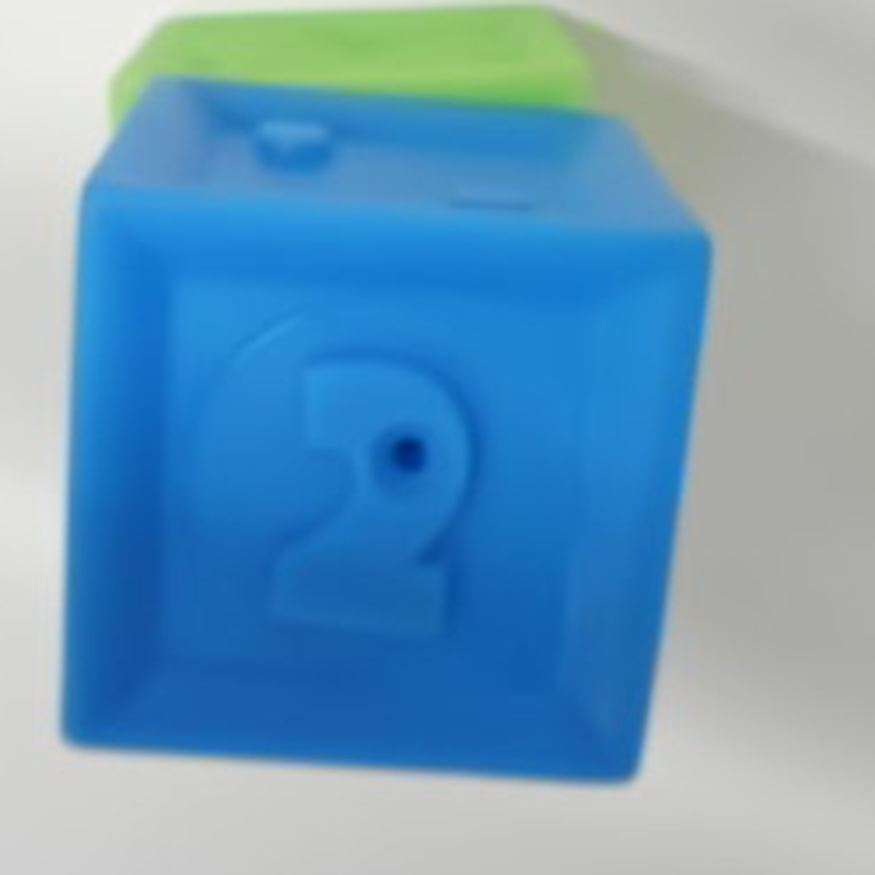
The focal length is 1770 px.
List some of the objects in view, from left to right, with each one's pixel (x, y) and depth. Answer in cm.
1. blue toy block: [383, 407]; 15.2 cm
2. green toy block: [519, 54]; 21.5 cm

